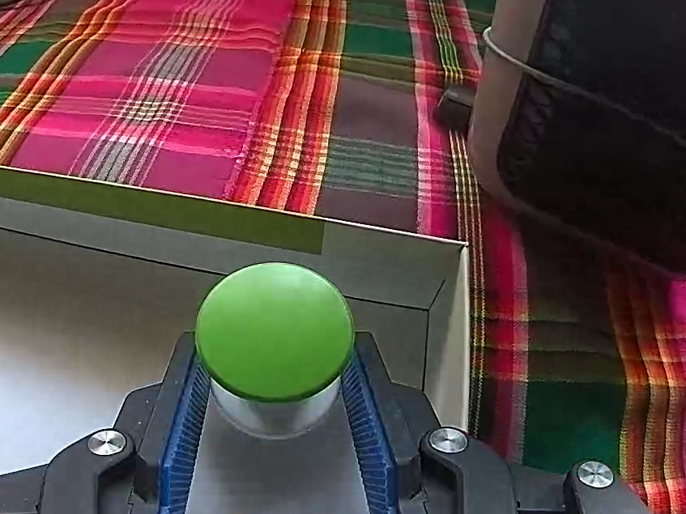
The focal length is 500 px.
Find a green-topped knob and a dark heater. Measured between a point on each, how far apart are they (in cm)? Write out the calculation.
Green-topped knob: pixel (275, 328), depth ≈ 10.5 cm
Dark heater: pixel (667, 43), depth ≈ 9.4 cm
Gap across the image ≈ 12.6 cm
Depth gap = 10.5 − 9.4 = 1.1 cm
Straight-line distance = √(gap across the image² + depth gap²) = √(12.6² + 1.1²) = 12.6 cm
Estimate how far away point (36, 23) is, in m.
0.28
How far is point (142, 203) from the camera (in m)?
0.14
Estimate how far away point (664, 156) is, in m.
0.11
